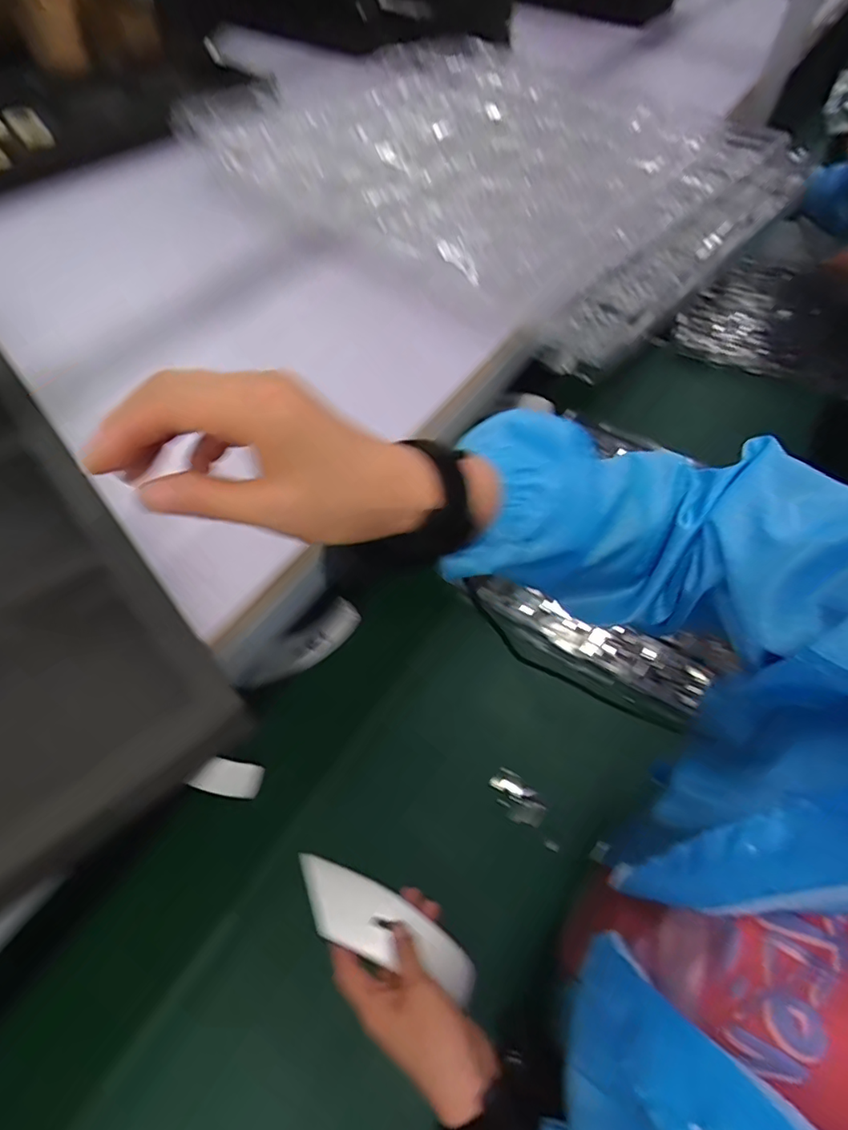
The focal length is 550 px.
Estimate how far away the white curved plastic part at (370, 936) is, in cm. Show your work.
Edges: (305, 888), (475, 974)
Real span: about 15.8 cm
Span in pixels = sqrt((475 - 305)^2 + (974 - 888)^2) = 191 px
Distance from the camera = focal length * real span / span in pixels = 550 * 15.8 / 191 = 45.5 cm
